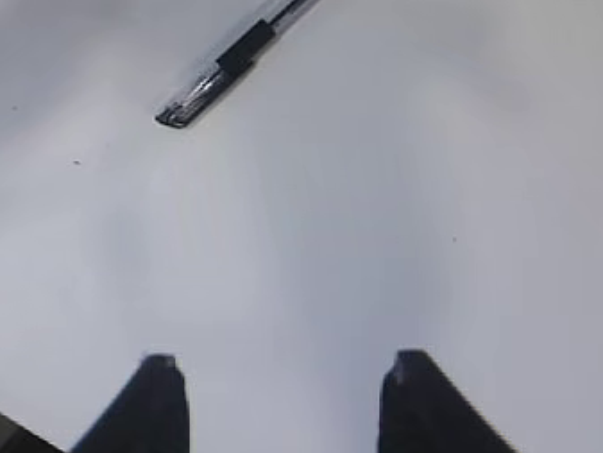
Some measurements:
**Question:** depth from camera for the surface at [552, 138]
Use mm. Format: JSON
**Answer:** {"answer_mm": 397}

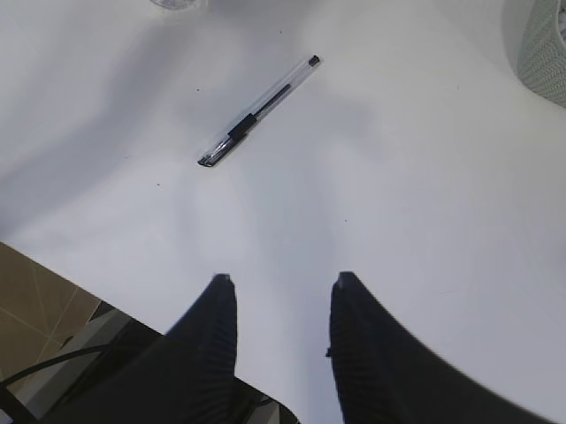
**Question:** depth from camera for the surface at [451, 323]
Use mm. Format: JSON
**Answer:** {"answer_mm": 383}

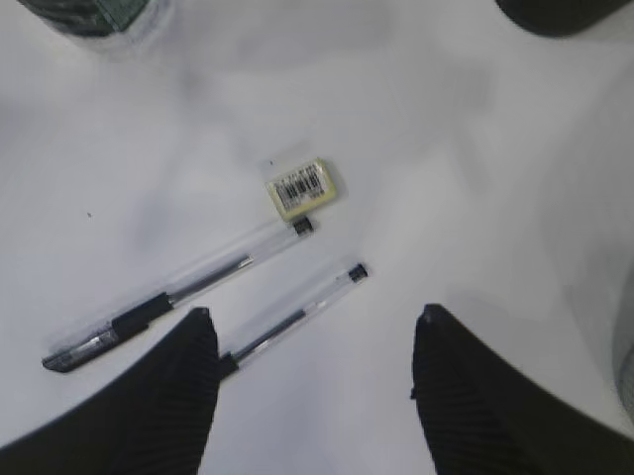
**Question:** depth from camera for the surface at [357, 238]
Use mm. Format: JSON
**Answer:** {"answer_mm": 264}

